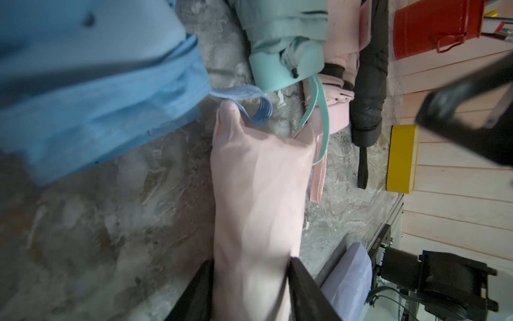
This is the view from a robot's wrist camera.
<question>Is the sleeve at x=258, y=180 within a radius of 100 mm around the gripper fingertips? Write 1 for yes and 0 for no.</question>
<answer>1</answer>
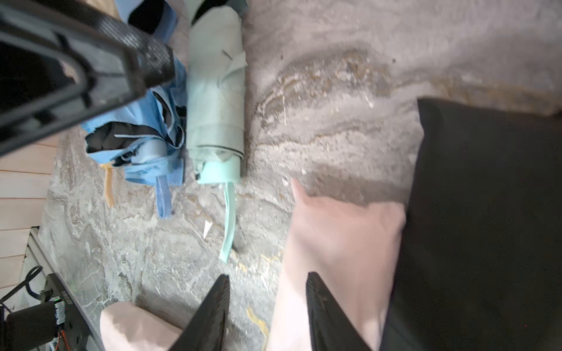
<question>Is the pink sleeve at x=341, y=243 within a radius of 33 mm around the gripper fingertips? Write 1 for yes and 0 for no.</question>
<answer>0</answer>
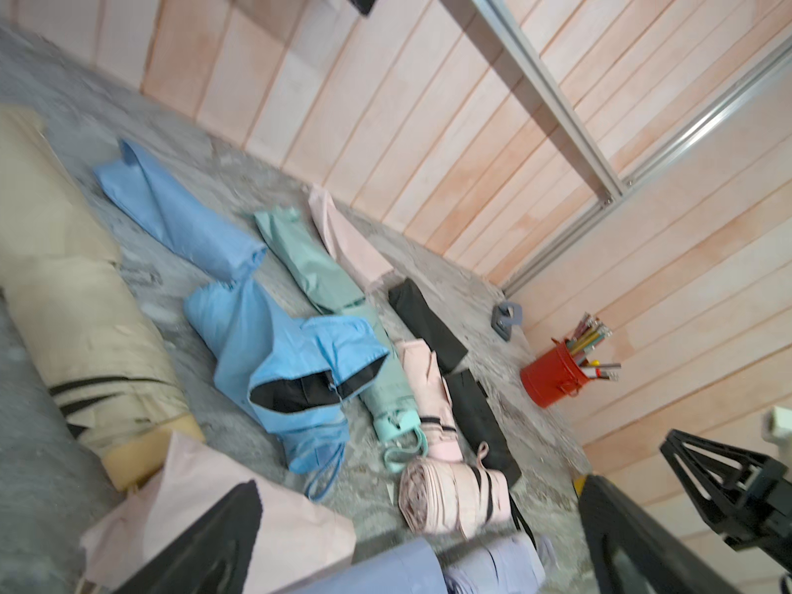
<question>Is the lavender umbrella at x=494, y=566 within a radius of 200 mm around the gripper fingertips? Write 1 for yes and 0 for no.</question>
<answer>0</answer>
